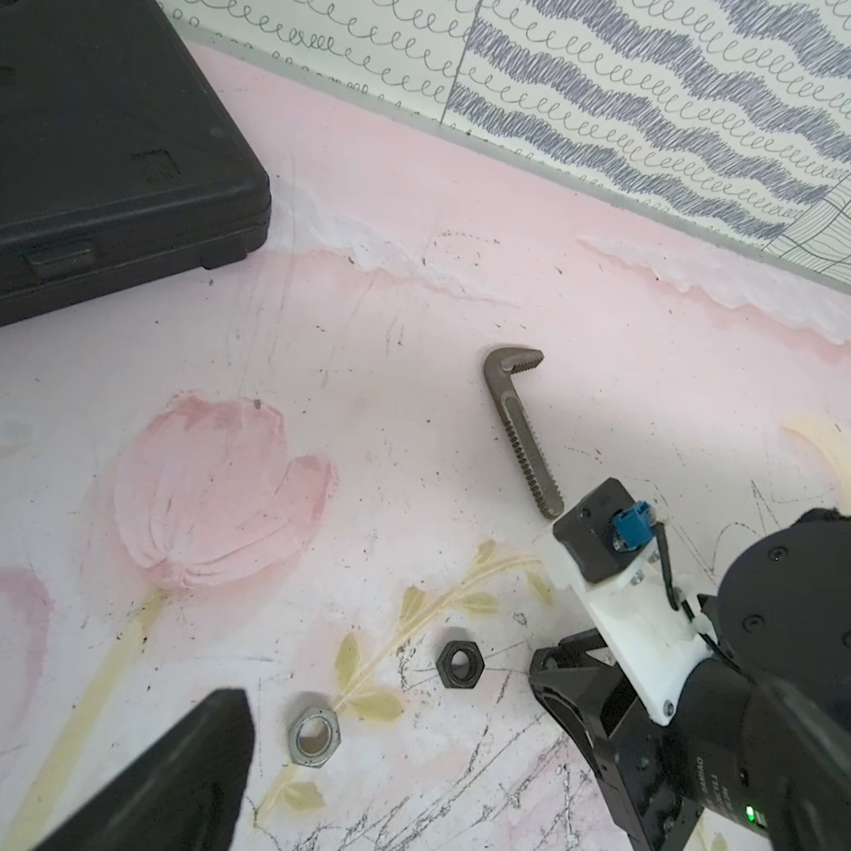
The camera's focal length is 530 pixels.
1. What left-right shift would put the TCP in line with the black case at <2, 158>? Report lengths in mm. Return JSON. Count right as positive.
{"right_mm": -271}
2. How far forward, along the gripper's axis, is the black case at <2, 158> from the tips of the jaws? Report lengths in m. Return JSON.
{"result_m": 0.253}
